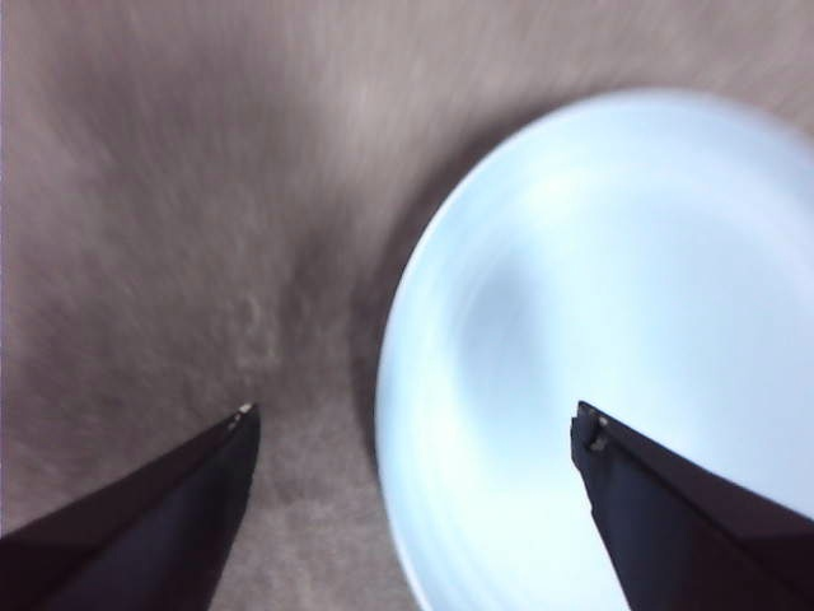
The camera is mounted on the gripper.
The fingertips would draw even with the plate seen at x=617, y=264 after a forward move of 8 cm.
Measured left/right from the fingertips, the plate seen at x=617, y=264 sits 7 cm to the right.
